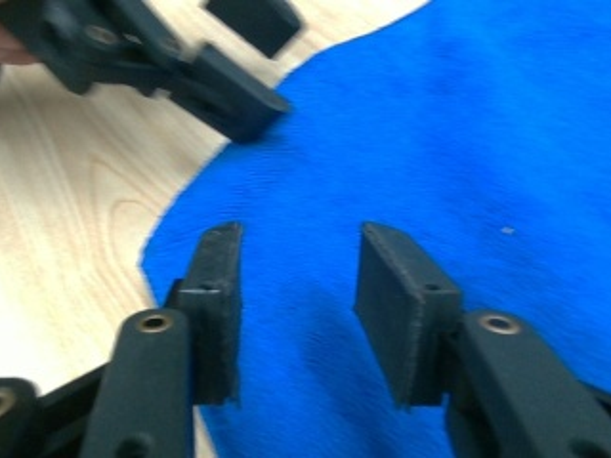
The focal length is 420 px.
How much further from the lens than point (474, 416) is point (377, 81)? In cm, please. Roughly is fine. 13 centimetres.
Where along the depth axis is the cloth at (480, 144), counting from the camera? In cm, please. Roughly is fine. 17 centimetres.
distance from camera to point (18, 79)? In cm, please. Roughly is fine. 21 centimetres.
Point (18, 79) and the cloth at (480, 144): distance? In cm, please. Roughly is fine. 23 centimetres.
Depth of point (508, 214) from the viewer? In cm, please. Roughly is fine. 16 centimetres.
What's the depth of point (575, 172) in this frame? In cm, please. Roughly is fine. 16 centimetres.
